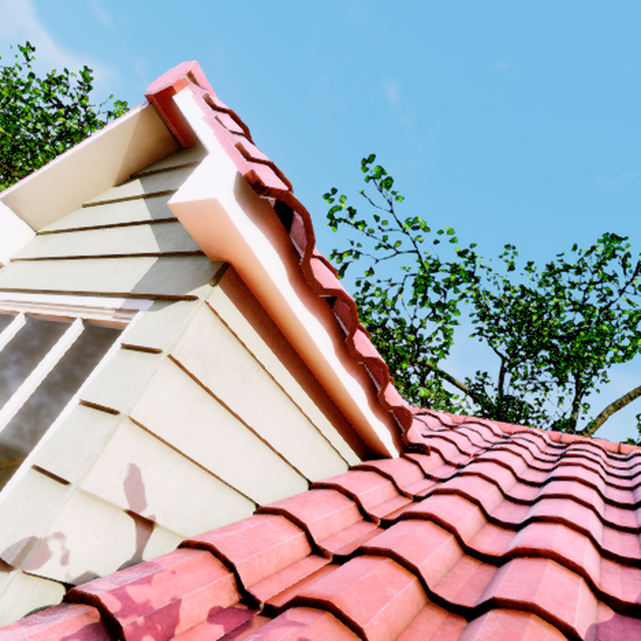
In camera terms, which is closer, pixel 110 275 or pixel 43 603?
pixel 43 603

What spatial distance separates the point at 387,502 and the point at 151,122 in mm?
2652

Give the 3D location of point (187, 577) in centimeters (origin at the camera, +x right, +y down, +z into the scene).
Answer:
(-43, 84, 135)

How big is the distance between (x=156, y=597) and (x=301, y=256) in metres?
1.37

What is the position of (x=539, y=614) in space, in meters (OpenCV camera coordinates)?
(0.69, 0.93, 1.28)

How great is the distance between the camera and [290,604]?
1.30 m

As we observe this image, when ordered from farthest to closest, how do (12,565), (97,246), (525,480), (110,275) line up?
(525,480)
(97,246)
(110,275)
(12,565)

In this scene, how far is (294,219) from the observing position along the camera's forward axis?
6.45ft

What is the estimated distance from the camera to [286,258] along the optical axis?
181 centimetres

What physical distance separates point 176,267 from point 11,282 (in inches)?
55.2

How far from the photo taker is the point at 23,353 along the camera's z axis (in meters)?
2.99

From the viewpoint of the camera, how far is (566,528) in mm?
1949

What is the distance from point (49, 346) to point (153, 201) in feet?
4.67

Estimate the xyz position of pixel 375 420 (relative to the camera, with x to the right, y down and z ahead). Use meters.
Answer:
(0.33, 0.60, 2.56)

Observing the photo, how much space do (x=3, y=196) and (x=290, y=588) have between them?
2.93 metres

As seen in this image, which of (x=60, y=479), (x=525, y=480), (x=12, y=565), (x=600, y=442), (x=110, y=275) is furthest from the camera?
(x=600, y=442)

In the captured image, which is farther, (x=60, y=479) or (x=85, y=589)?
(x=60, y=479)

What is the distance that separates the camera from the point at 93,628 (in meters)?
1.11

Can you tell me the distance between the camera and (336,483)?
222 cm

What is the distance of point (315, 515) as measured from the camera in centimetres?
188

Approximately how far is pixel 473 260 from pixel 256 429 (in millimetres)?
15190

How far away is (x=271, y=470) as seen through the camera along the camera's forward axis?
2038mm

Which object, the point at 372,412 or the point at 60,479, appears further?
the point at 372,412
